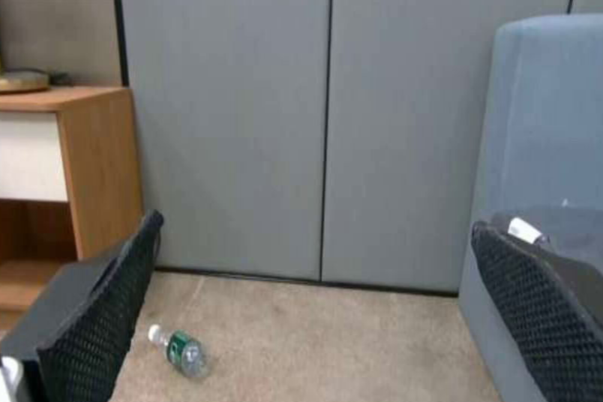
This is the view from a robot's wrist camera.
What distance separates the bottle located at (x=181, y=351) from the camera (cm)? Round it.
75 centimeters
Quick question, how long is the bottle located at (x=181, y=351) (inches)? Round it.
6 inches
